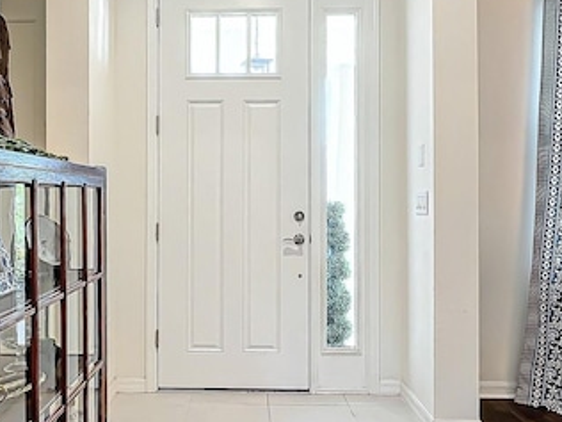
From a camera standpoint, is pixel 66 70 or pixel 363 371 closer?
pixel 66 70

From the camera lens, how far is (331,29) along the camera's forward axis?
3697 mm

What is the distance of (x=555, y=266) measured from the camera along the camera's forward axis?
138 inches

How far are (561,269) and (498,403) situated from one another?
80 centimetres

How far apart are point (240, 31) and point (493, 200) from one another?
1725mm

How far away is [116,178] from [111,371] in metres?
1.09

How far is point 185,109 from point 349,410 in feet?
6.19

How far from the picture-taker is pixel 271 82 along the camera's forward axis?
3663 mm

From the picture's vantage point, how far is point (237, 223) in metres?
3.68

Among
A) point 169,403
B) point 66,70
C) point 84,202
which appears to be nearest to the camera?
point 84,202

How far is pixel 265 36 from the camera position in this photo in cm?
368

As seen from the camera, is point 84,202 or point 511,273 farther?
point 511,273

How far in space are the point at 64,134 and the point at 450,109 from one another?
183 centimetres

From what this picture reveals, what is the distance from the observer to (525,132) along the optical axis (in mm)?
3661

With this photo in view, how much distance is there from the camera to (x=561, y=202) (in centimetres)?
351

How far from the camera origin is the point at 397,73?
368 centimetres

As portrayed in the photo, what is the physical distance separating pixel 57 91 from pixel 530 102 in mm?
2543

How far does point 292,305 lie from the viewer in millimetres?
3698

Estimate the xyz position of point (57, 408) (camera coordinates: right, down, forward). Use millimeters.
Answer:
(-482, 425, 1348)

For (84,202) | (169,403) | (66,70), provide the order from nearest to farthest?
(84,202)
(66,70)
(169,403)

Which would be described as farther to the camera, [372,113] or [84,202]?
[372,113]

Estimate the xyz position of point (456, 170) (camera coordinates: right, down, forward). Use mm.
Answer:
(820, -194, 3081)

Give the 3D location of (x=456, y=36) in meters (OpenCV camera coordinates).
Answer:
(0.82, -0.82, 3.06)
